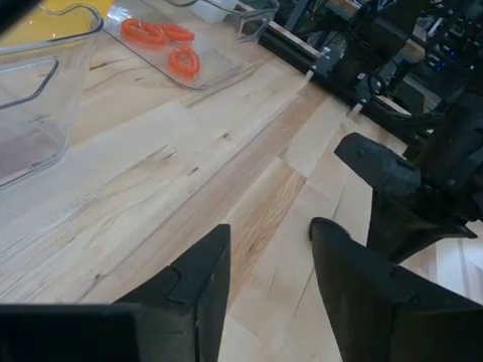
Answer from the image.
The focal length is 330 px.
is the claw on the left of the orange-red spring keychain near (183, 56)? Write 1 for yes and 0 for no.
0
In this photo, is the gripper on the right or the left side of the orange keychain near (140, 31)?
right
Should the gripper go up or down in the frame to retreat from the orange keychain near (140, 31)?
down
